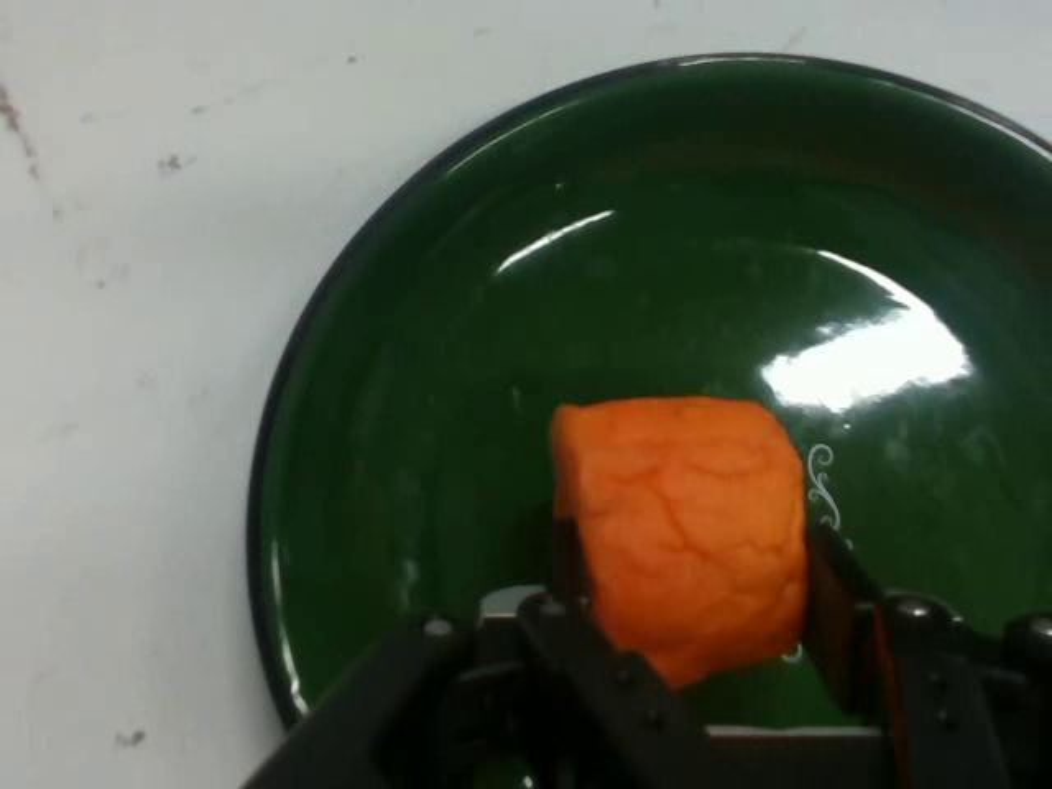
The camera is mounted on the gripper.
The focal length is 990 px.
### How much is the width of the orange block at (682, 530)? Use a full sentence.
The width of the orange block at (682, 530) is 1.6 inches.

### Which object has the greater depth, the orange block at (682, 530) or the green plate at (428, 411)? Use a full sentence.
Of the orange block at (682, 530) and the green plate at (428, 411), the camera is farther from the green plate.

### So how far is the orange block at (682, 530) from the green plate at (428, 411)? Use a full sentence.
The straight-line distance between the orange block at (682, 530) and the green plate at (428, 411) is 3.9 inches.

